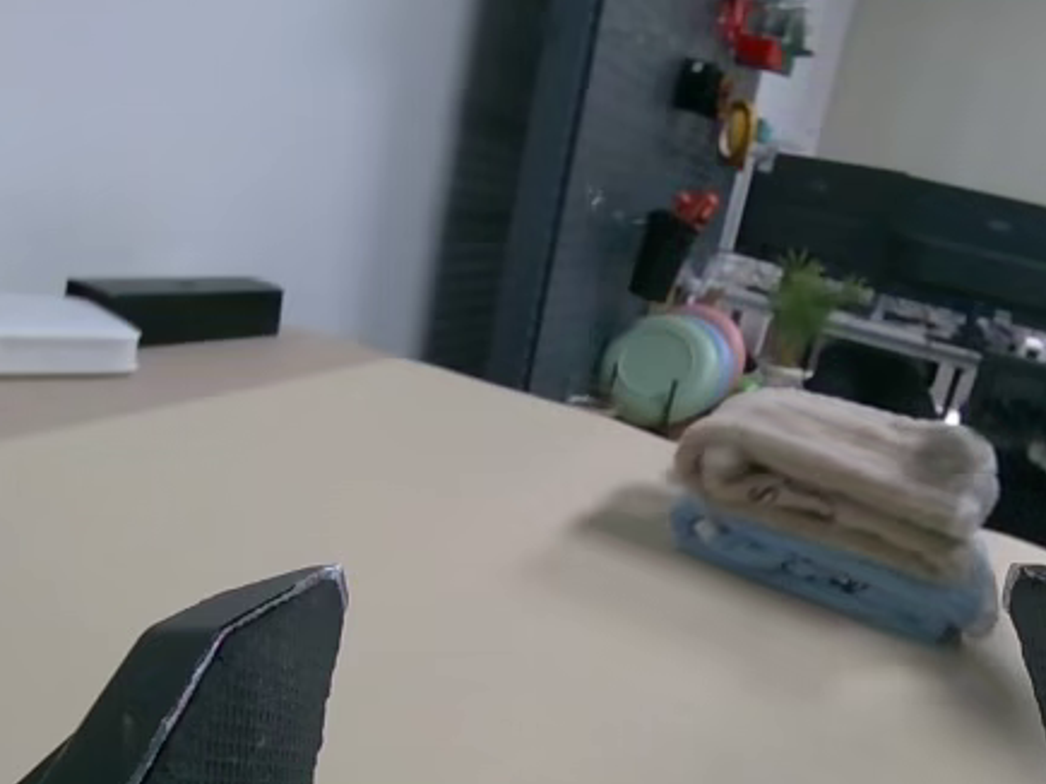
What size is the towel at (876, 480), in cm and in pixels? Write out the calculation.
Actual size ≈ 14.8 cm
Opposite edges: (698, 422), (985, 517)
Apparent size = √((985 - 698)² + (517 - 422)²) = 302 px
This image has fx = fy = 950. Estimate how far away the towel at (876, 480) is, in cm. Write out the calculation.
Depth = focal length × actual size / apparent size = 950 × 14.8 / 302 = 46.6 cm
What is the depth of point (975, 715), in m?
0.394
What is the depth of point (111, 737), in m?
0.065
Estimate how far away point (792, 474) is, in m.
0.478
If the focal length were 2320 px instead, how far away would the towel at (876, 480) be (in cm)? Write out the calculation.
Depth = focal length × actual size / apparent size = 2320 × 14.8 / 302 = 113.7 cm
